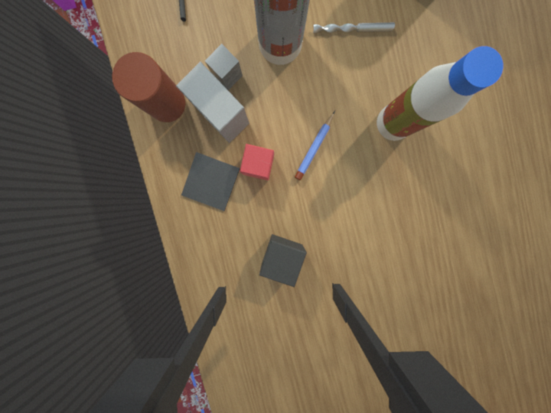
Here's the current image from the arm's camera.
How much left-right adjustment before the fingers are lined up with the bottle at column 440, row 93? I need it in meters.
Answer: 0.14 m right.
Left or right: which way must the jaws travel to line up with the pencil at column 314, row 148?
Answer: Right.
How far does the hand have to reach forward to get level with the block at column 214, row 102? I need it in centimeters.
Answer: About 8 cm.
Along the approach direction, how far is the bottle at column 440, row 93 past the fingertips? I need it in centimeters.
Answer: About 3 cm.
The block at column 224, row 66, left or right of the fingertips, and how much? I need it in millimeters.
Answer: 62 mm left.
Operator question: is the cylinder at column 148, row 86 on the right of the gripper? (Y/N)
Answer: N.
